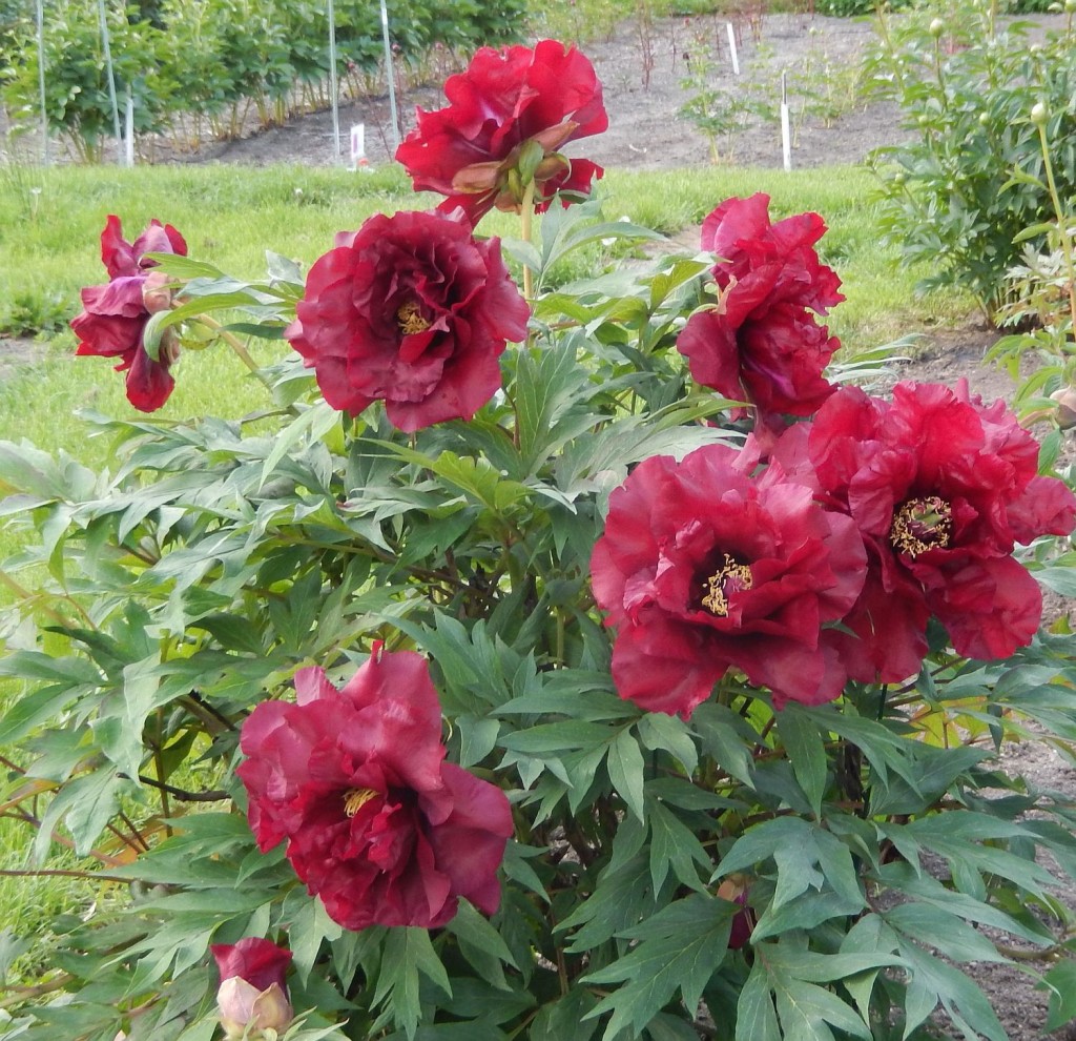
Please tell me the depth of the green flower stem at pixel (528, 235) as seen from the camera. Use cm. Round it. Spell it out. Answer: one hundred twenty-three centimetres
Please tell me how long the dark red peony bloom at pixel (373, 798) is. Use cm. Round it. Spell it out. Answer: sixteen centimetres
